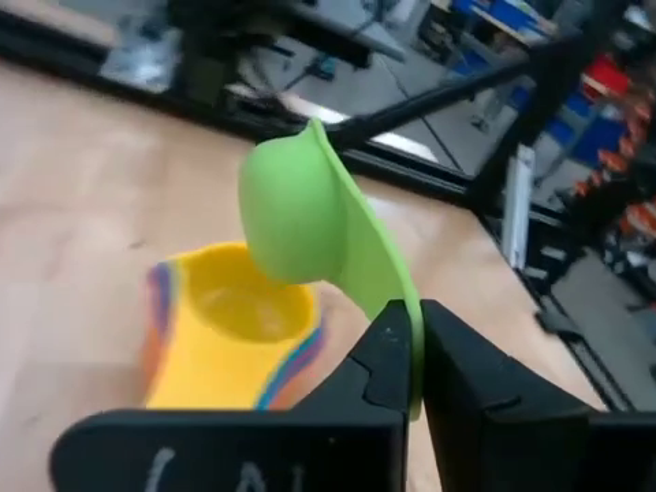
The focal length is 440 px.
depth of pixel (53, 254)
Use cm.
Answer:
about 26.2cm
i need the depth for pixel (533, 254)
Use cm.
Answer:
about 64.6cm
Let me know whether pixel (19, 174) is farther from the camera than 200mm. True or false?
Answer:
true
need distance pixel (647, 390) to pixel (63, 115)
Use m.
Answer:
about 2.708m
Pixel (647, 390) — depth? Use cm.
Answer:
about 213.4cm
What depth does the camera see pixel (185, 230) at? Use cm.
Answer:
about 32.2cm
